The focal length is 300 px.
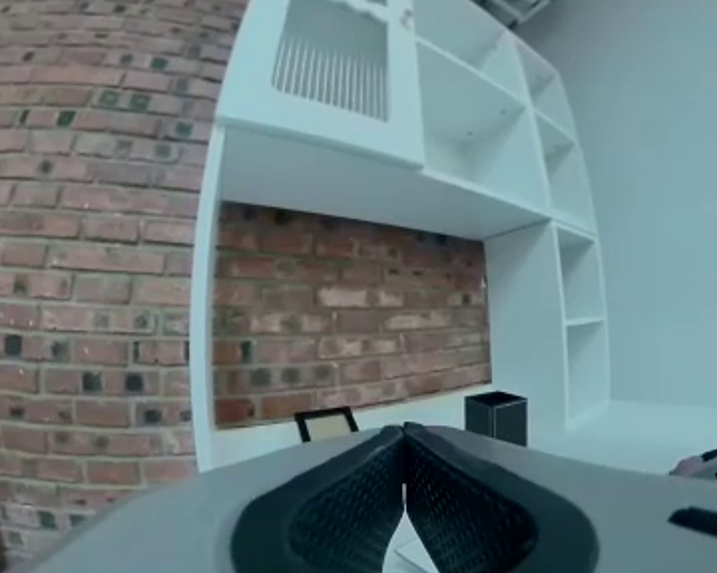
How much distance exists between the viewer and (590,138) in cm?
95.3

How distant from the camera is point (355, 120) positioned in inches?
15.18

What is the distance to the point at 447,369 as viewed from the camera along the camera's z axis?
31.77 inches

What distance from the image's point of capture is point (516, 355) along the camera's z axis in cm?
70.6

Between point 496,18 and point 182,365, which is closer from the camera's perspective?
point 182,365

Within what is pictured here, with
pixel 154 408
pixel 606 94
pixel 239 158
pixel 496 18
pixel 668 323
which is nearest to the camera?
pixel 239 158

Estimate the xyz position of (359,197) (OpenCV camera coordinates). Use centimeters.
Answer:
(0.1, -16.7, 55.1)

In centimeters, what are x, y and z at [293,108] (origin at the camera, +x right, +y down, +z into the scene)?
(-8.6, -22.6, 34.8)

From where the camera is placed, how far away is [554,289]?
61.5cm

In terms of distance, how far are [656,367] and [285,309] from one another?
1.180m

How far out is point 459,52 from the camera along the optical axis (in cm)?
78.2

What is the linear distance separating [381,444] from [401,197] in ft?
1.676

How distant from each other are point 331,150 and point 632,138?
1199 mm

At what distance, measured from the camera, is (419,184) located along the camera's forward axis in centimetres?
48.4

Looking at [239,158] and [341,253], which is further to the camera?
[341,253]

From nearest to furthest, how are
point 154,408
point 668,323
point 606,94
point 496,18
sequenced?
point 154,408 → point 668,323 → point 606,94 → point 496,18

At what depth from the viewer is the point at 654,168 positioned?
73.5 centimetres

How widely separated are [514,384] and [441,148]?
69.7 cm

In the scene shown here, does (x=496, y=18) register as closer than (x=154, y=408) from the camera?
No

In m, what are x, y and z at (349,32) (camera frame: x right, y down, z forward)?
(-0.024, -0.420, 0.409)

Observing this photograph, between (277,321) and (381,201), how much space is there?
1.071ft

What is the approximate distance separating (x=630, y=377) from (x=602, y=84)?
119.4 centimetres

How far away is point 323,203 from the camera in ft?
1.898
